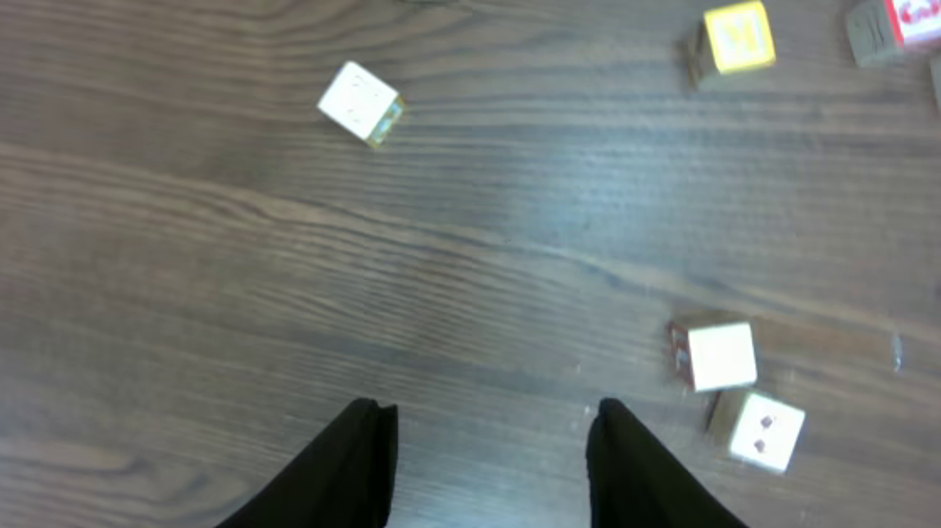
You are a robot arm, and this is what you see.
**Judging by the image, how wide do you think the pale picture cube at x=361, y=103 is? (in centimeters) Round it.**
4 cm

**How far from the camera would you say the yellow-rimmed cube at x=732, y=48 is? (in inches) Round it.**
11 in

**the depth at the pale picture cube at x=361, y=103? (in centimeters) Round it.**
28 cm

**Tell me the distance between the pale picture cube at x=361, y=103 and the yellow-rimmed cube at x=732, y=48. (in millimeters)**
186 mm

